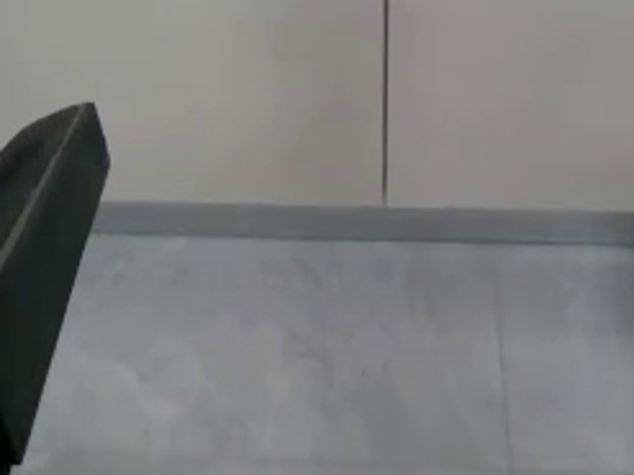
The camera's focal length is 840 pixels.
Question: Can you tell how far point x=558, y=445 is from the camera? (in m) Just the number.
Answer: 0.836

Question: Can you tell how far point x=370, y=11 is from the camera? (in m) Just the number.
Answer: 0.701

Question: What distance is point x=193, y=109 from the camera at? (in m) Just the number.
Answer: 0.801

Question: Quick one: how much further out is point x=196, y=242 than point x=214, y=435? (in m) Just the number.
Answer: 0.152

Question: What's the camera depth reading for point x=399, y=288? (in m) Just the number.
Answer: 0.960

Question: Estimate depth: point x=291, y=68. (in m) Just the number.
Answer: 0.756

